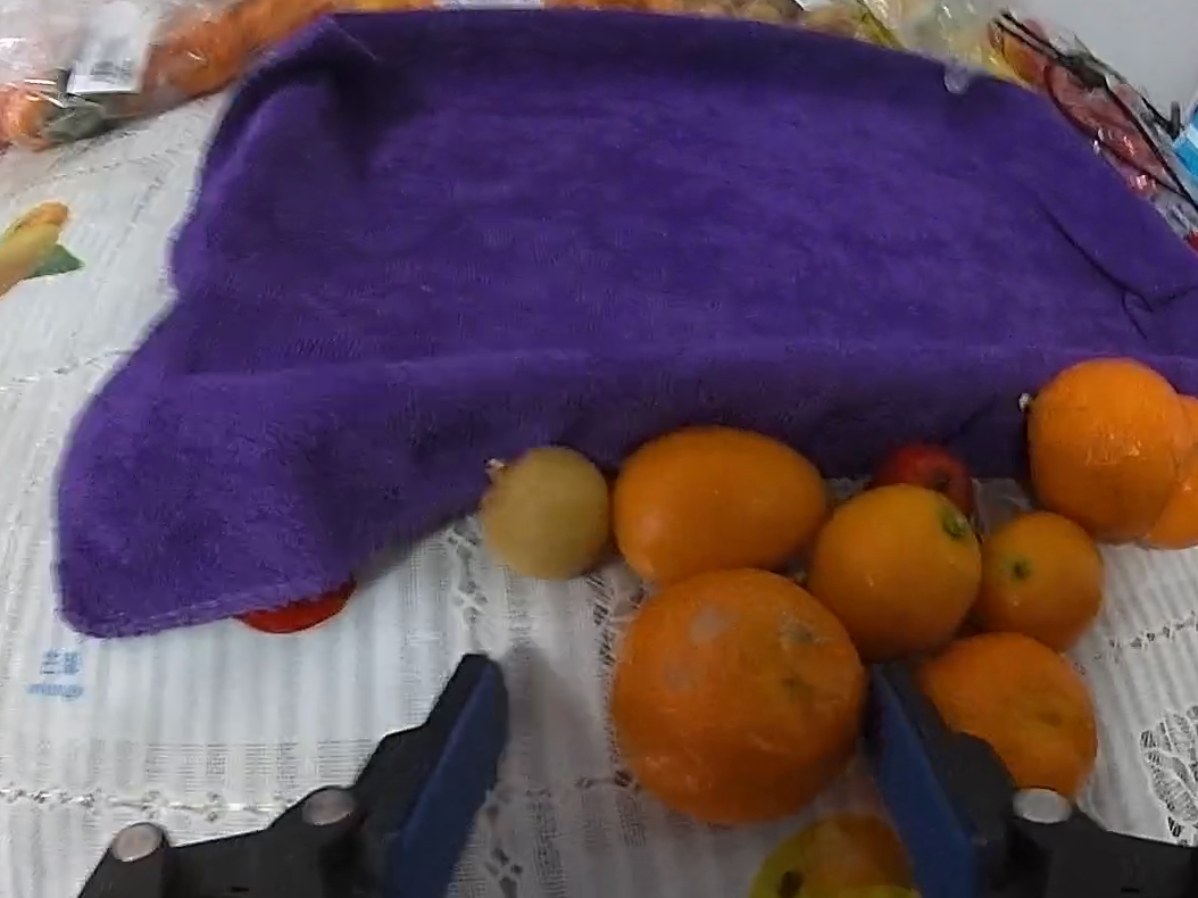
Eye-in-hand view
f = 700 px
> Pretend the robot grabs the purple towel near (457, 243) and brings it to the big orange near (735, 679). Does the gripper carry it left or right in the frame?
right
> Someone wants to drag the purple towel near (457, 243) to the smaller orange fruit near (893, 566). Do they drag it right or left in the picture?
right
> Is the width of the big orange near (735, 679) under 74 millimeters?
yes
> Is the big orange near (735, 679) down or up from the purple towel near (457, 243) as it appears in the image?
down
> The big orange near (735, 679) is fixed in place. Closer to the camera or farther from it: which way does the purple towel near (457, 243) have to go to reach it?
closer
